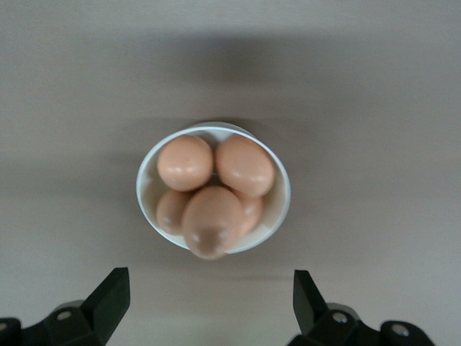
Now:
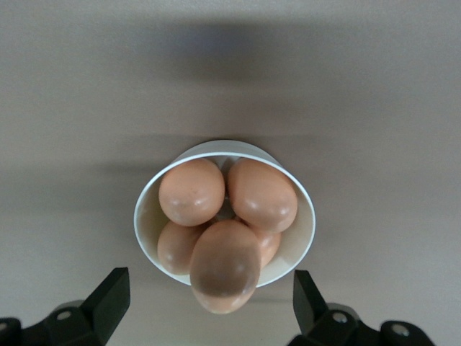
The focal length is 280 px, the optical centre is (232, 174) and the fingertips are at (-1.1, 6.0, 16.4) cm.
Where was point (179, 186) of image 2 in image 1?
[175, 155]
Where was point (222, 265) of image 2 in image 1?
[208, 220]
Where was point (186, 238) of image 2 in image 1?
[181, 203]
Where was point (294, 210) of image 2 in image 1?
[271, 179]
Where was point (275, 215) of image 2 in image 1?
[254, 181]
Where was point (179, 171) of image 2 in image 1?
[176, 143]
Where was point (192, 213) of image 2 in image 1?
[185, 178]
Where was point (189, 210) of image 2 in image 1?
[182, 176]
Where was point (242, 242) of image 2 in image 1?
[225, 202]
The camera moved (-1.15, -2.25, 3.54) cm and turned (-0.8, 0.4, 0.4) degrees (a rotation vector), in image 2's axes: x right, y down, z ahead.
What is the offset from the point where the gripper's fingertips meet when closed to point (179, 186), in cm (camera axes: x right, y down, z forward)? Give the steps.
Same point in image 1: (175, 155)
Lens distortion: small
Without the rotation = (175, 155) rotated by (0.8, -0.4, -0.4) degrees = (173, 151)
Parallax in y = 151 - 186 = -35 px
Pixels from centre = 151 - 174 = -23 px
Depth = (focal length * move down - pixels from centre * move ahead) / parallax = (280 * (-2.25) - (-23) * 3.54) / (-35) = (-630 - (-81.42)) / (-35) = -548.58 / (-35) = 15.7 cm
Right of the camera = (x - centre x) * depth / focal length = (179 - 232) * 15.7 / 280 = -3.0 cm
Down from the camera = (y - centre y) * depth / focal length = (186 - 174) * 15.7 / 280 = 0.7 cm
From the fingertips = (right, down, depth) - fingertips = (-3.0, 0.7, 15.7) - (-1.1, 6.0, 16.4) = (-1.9, -5.3, -0.7) cm
Between the fingers? no
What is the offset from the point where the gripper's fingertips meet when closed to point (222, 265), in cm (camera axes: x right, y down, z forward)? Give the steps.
Same point in image 1: (208, 220)
Lens distortion: small
Without the rotation = (208, 220) rotated by (0.8, -0.4, -0.4) degrees = (206, 216)
Parallax in y = 216 - 265 = -49 px
Pixels from centre = 216 - 174 = 42 px
Depth = (focal length * move down - pixels from centre * move ahead) / parallax = (280 * (-2.25) - 42 * 3.54) / (-49) = (-630 - 148.68) / (-49) = -778.68 / (-49) = 15.9 cm
Right of the camera = (x - centre x) * depth / focal length = (222 - 232) * 15.9 / 280 = -0.6 cm
Down from the camera = (y - centre y) * depth / focal length = (265 - 174) * 15.9 / 280 = 5.2 cm
From the fingertips = (right, down, depth) - fingertips = (-0.6, 5.2, 15.9) - (-1.1, 6.0, 16.4) = (0.5, -0.8, -0.5) cm
Between the fingers? yes
